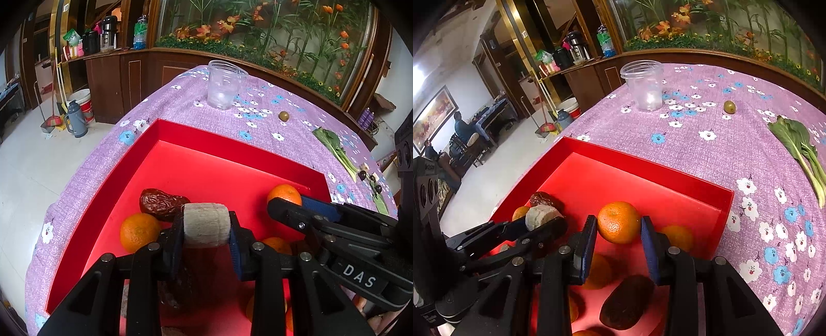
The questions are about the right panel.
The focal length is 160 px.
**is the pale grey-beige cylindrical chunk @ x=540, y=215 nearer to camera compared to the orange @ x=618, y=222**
No.

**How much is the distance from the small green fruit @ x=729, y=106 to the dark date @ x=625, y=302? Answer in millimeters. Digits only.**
306

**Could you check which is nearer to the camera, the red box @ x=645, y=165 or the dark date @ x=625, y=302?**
dark date

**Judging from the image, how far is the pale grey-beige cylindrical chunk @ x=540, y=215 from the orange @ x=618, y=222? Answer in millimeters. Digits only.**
75

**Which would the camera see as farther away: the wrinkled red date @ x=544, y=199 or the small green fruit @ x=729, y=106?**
small green fruit

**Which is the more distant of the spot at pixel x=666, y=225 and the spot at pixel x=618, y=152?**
spot at pixel x=618, y=152

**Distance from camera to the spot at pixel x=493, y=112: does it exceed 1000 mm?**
Yes.

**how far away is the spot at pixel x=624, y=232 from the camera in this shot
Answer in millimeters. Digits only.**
105

